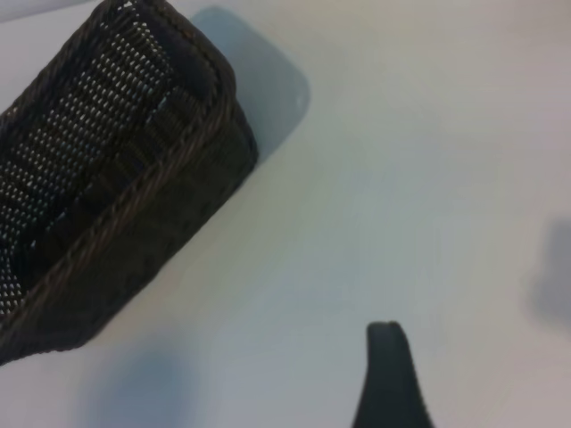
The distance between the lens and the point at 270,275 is 34.6 cm.
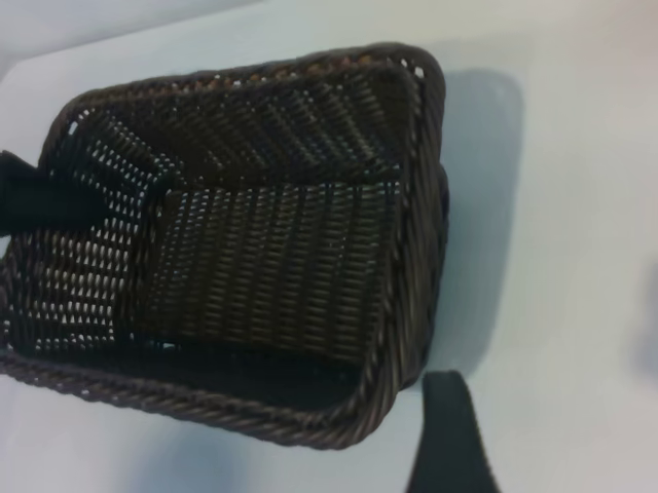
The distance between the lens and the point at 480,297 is 31.1 cm.
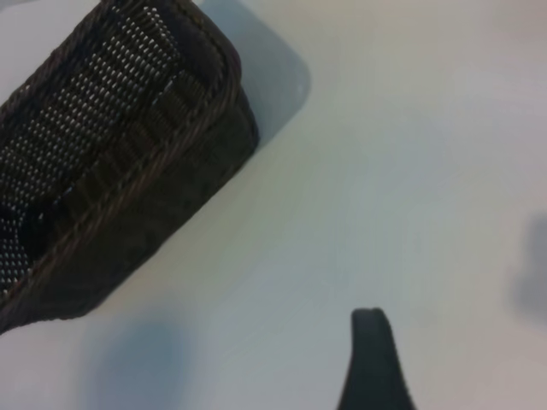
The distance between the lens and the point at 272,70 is 41.8 cm.
